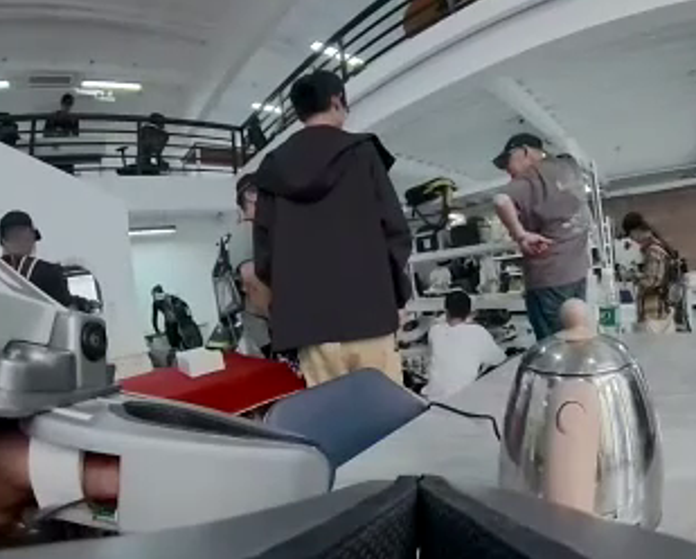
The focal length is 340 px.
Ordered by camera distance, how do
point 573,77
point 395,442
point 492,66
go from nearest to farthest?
point 395,442
point 492,66
point 573,77

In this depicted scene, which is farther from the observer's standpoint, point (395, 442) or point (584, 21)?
point (584, 21)

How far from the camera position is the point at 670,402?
17.17 inches

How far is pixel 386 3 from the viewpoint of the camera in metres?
2.829

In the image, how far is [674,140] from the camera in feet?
10.398

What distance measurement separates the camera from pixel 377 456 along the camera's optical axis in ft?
1.676

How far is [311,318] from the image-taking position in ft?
3.400

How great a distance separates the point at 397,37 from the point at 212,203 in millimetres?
3324

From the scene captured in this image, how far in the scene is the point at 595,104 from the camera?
2.763 metres

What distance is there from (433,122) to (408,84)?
106.9 cm

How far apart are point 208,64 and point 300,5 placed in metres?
2.151

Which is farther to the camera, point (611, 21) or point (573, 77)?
point (573, 77)

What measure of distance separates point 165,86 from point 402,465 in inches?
338.41

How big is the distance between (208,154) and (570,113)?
507.6 centimetres

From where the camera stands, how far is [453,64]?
2198 millimetres

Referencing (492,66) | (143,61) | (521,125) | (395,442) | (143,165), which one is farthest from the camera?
(143,61)

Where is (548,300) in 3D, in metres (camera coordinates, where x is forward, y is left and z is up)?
(1.370, -0.905, -0.088)

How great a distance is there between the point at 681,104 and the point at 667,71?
84.2cm

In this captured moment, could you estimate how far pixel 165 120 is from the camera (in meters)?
4.557

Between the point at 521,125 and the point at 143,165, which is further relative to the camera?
the point at 143,165

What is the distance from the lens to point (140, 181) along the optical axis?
4.303 m

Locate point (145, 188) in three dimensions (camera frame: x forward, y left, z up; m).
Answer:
(4.345, 2.732, 1.228)

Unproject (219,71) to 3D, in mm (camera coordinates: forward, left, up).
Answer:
(5577, 2360, 3663)
